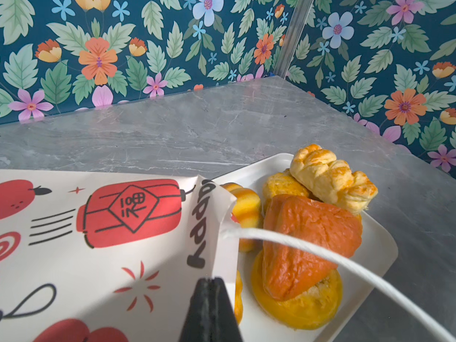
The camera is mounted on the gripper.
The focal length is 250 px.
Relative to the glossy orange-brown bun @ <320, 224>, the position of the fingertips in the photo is lower.
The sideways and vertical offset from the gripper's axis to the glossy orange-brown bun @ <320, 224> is 4.4 inches to the right and 3.3 inches down.
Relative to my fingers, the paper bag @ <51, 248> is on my left.
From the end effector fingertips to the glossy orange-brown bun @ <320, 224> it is 7.5 inches.
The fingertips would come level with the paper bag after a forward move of 1.6 inches.
